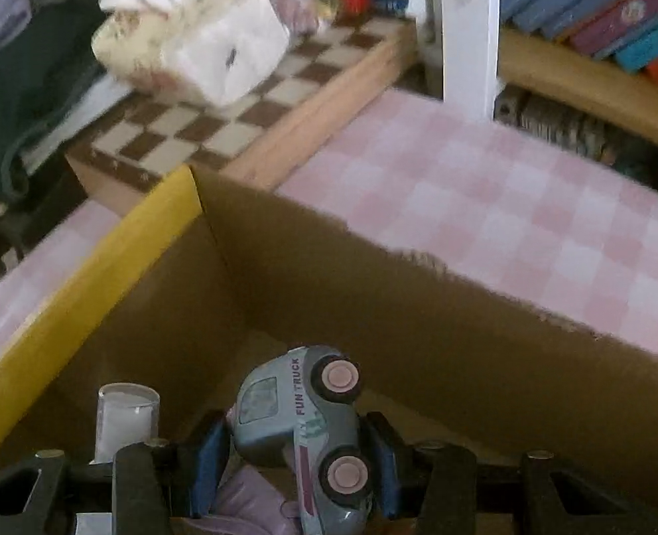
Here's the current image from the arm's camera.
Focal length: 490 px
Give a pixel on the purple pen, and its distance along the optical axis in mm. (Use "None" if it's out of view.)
None
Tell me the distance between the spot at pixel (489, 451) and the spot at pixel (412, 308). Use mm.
94
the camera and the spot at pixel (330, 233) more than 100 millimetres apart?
Yes
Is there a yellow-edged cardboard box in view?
Yes
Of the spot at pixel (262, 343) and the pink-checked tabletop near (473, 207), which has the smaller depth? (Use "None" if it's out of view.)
spot at pixel (262, 343)
